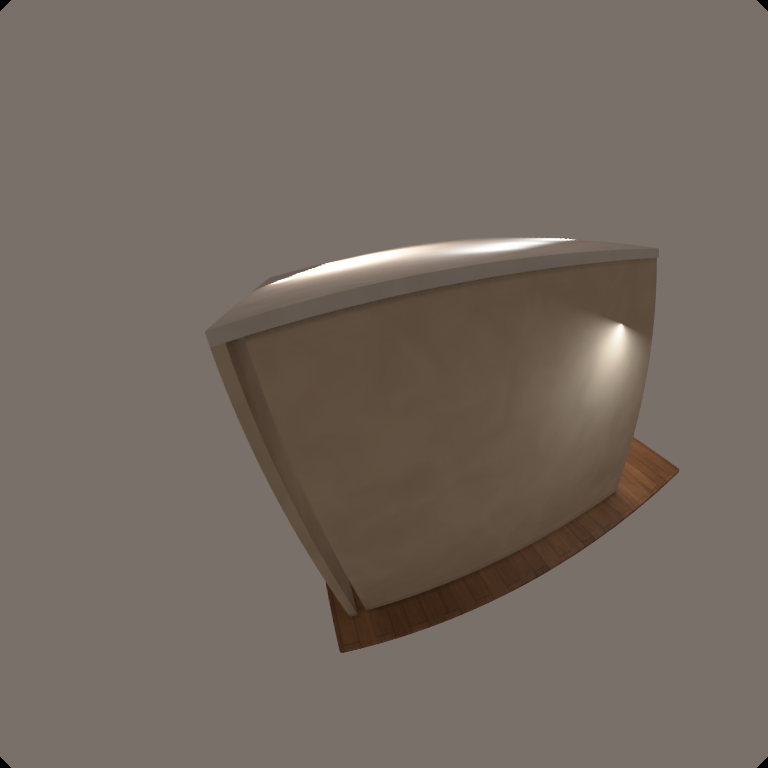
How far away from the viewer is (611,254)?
1521 millimetres

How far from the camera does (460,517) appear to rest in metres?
2.001

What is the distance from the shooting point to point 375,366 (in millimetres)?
1427

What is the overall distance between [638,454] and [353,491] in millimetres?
3514

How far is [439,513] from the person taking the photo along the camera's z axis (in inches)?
75.75

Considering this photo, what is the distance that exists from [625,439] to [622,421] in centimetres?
28.8

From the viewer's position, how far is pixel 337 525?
174.0 cm

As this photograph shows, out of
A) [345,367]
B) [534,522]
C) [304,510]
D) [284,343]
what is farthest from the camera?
[534,522]

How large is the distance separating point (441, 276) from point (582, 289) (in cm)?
94.4

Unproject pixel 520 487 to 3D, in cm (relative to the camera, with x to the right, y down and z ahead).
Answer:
(96.6, 73.2, 206.4)

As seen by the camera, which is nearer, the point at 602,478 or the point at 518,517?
the point at 518,517

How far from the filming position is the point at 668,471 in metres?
2.594

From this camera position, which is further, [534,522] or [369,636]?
[534,522]

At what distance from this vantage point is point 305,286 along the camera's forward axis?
68.83 inches

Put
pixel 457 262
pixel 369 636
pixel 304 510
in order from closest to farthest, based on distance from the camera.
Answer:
pixel 457 262 < pixel 304 510 < pixel 369 636

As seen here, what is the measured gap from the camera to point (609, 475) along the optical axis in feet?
8.109

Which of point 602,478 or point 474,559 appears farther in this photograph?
point 602,478

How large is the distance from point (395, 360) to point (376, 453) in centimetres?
49.5

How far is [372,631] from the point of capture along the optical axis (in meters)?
2.037

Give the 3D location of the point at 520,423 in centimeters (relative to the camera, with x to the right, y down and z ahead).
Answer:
(82.0, 23.7, 181.2)

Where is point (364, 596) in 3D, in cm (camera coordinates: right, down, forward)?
(-15.1, 164.6, 212.4)

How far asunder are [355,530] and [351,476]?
1.412ft

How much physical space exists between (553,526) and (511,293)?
2.228 meters
